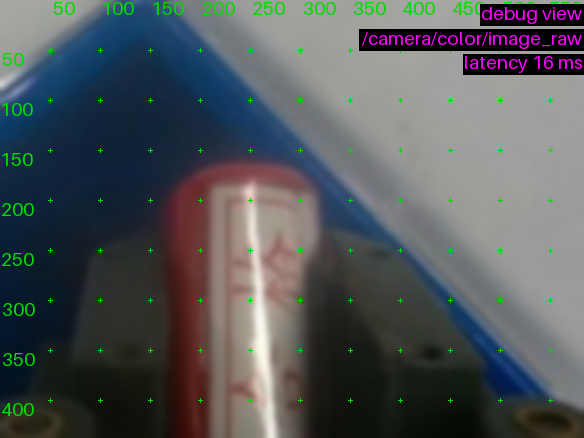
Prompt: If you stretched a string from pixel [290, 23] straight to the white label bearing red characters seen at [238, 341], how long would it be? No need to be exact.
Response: 4 inches

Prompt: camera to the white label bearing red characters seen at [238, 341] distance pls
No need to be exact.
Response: 4 inches

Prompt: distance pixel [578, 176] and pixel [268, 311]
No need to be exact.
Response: 5 inches

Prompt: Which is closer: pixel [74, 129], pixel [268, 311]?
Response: pixel [268, 311]

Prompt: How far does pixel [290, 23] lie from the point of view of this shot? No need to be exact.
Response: 7 inches

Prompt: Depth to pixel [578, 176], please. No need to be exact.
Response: 7 inches

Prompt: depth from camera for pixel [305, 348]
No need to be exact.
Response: 4 inches

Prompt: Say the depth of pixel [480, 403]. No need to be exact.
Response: 3 inches

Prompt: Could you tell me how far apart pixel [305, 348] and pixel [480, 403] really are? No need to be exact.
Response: 1 inch

